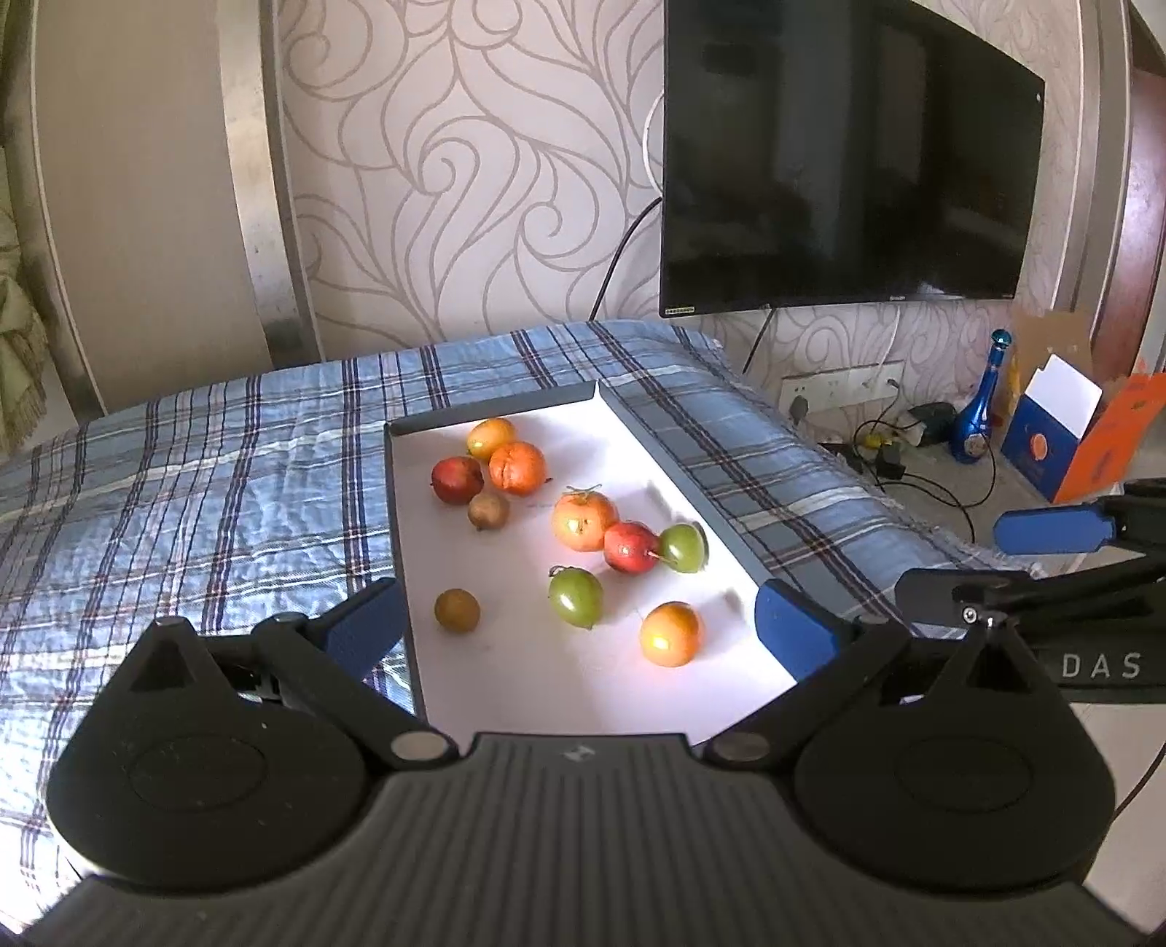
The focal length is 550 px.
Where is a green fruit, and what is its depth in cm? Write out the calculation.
Pixel: (576, 593)
Edge pixels: (572, 624), (578, 568)
Size in the image = sqrt((578 - 572)^2 + (624 - 568)^2) = 56 px
True size ≈ 2.9 cm
Distance from the camera = focal length * true size / size in the image = 550 * 2.9 / 56 = 28.5 cm
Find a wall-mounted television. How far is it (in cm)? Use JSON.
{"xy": [852, 149], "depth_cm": 62.5}
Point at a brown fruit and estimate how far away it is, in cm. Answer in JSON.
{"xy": [455, 610], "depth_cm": 26.6}
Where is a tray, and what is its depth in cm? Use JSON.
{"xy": [528, 672], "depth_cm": 25.2}
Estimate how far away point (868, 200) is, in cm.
68.2
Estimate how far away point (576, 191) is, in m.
0.65
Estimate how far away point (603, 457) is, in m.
0.40
